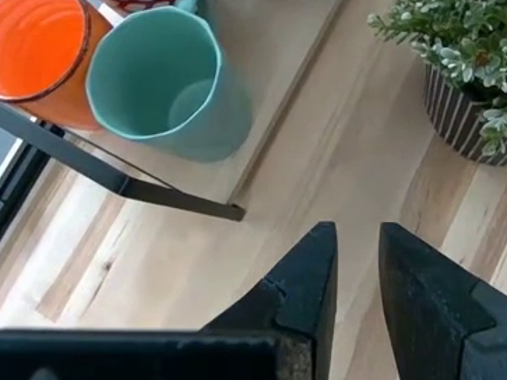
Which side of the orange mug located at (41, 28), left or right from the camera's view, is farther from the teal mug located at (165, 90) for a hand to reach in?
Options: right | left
left

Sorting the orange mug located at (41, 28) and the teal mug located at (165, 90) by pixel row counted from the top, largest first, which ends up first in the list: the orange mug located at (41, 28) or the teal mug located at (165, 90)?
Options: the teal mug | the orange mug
the teal mug

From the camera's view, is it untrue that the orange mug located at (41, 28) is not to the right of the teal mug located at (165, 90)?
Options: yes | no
no

